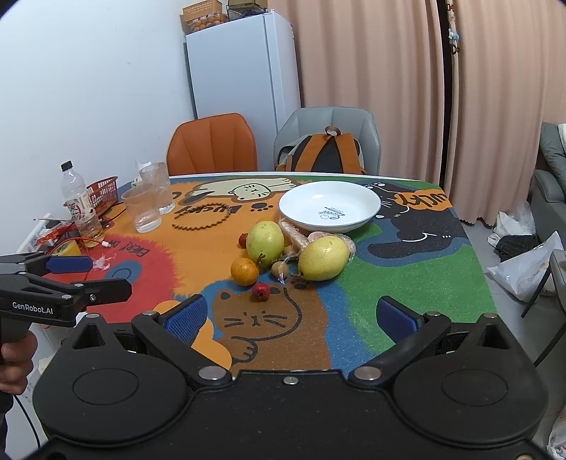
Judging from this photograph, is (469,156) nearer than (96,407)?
No

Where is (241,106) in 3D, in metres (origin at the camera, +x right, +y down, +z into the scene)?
(-0.266, -0.688, 1.299)

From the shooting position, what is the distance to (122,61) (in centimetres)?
81.3

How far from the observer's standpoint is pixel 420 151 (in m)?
1.58

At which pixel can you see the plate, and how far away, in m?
(330, 206), 0.575 m

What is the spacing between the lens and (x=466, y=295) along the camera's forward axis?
32.1cm

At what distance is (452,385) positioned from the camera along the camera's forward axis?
4.6cm

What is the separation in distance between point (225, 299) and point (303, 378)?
0.34 m

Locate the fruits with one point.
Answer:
[266,243]

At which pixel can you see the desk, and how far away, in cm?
(407, 283), 36.3 cm

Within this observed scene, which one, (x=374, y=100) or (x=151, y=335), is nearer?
(x=151, y=335)

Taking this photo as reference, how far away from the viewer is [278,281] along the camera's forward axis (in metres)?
0.40

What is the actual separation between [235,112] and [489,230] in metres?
2.01

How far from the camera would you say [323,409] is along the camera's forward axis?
46mm

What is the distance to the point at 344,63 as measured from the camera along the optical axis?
1433mm

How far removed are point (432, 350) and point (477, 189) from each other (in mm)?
2032

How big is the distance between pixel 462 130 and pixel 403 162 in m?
0.49

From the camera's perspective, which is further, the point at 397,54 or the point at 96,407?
the point at 397,54

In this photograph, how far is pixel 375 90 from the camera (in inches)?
57.43

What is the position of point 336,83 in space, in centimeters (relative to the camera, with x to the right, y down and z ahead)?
(30.5, -98.9, 152.4)
